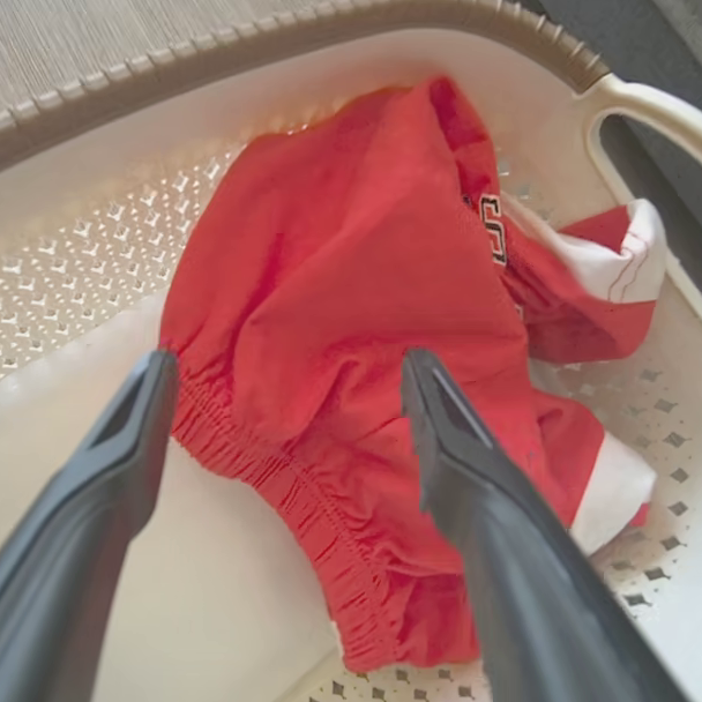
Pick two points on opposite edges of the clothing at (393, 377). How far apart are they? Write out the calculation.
Physical size ≈ 16.6 cm
Endpoints: (250, 484), (619, 209)
Size in the image = sqrt((619 - 250)^2 + (484 - 209)^2) = 460 px
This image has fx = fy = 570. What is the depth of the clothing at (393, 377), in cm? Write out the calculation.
Depth = focal length * physical size / size in the image = 570 * 16.6 / 460 = 20.6 cm
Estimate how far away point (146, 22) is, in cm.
33.8
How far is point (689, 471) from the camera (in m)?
0.214
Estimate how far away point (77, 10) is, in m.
0.331
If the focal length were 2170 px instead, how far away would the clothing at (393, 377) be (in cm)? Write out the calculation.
Depth = focal length * physical size / size in the image = 2170 * 16.6 / 460 = 78.3 cm
